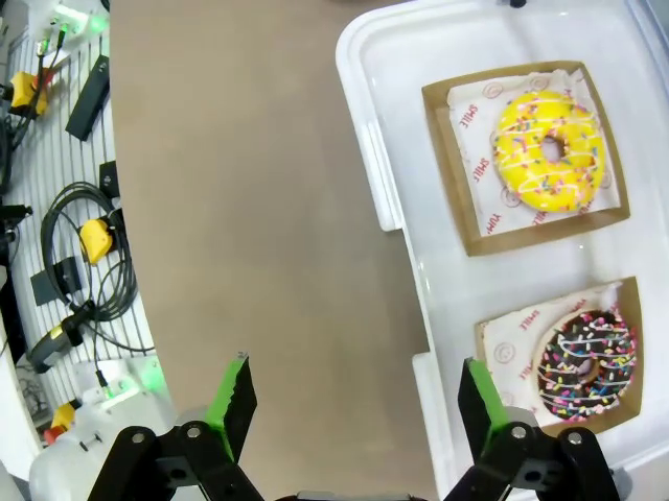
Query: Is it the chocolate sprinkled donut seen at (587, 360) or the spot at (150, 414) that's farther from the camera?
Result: the spot at (150, 414)
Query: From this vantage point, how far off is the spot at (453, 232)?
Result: 28.5 cm
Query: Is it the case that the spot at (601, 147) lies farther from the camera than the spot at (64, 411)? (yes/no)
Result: no
